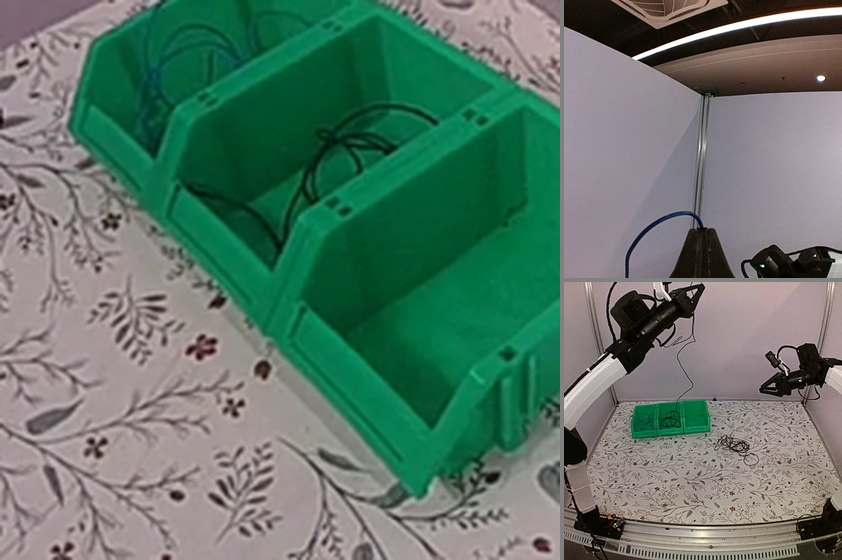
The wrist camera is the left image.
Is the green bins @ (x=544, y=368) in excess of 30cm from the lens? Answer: Yes.
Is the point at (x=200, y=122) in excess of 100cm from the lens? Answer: No.
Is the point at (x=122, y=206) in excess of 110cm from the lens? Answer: No.
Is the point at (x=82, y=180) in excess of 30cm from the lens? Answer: Yes.
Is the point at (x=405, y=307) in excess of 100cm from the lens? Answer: No.
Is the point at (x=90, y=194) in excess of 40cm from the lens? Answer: Yes.
